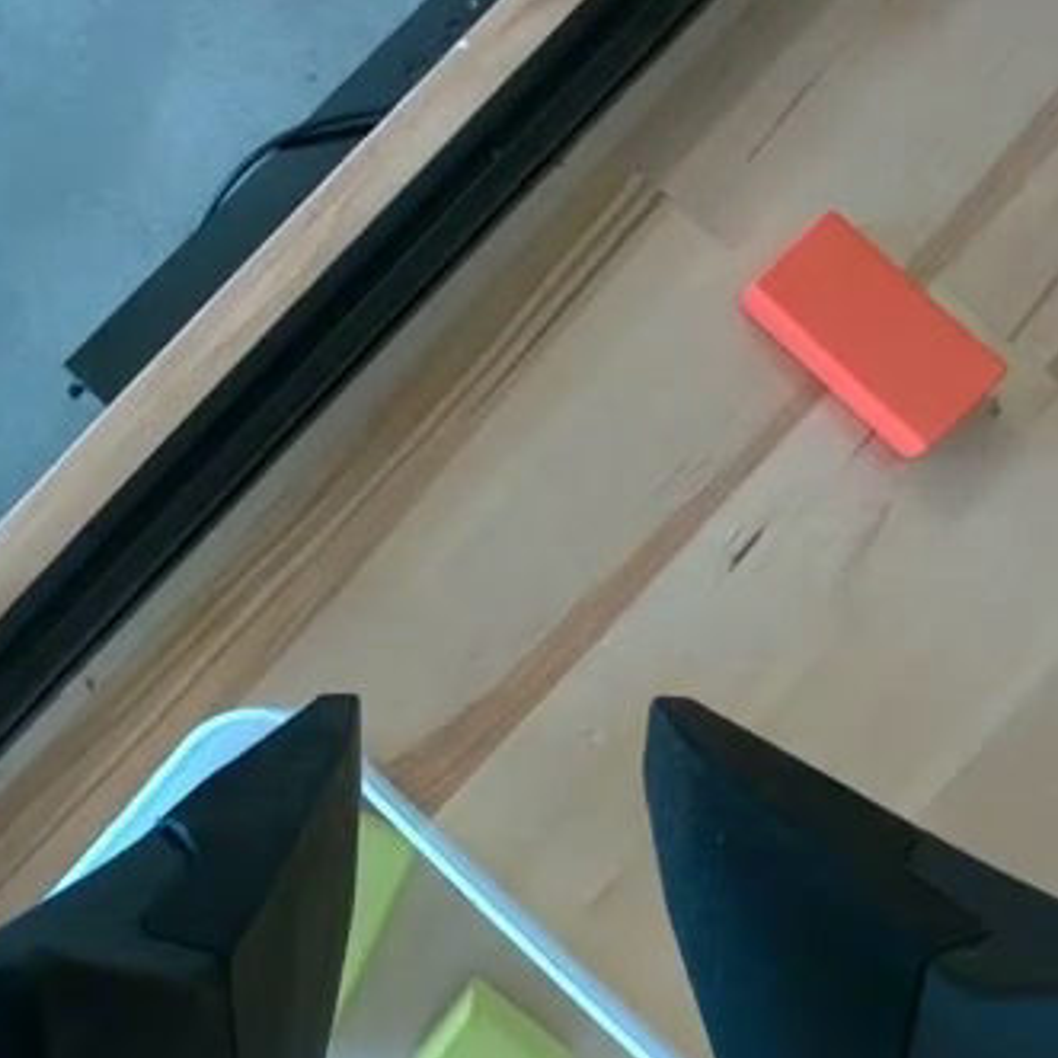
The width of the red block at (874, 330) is 3 cm.
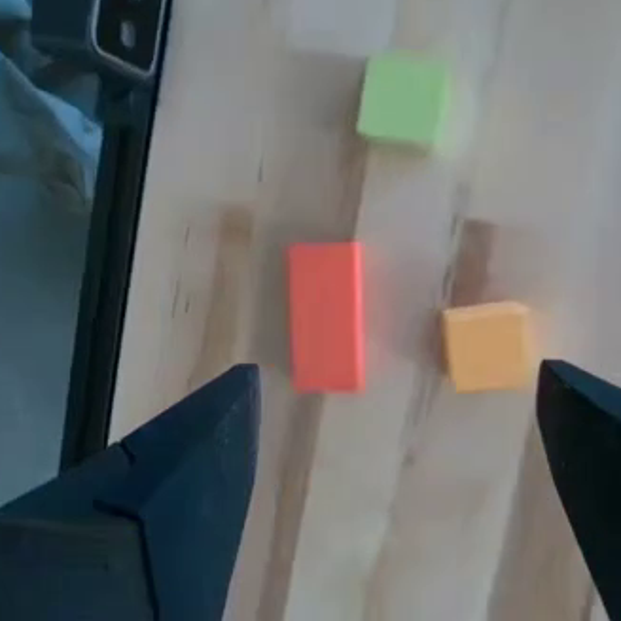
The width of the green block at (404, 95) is 3 cm.
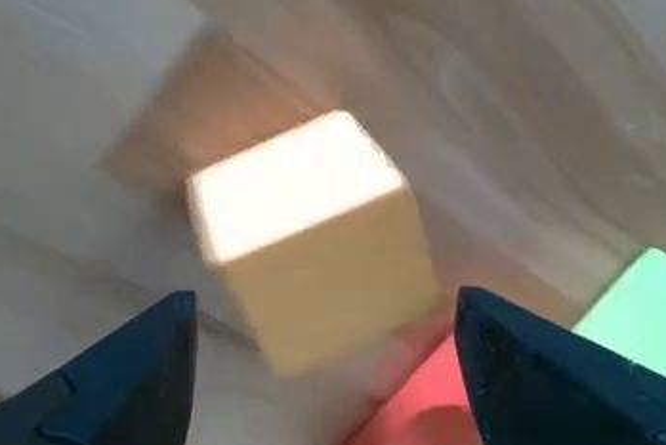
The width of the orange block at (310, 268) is 3 cm.
